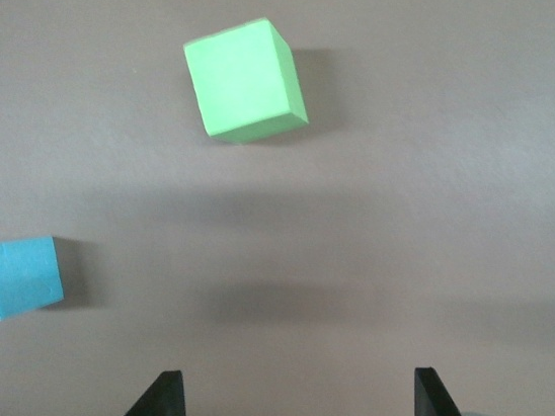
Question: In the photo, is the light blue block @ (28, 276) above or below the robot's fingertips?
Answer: above

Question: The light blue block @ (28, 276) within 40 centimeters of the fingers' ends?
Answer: yes

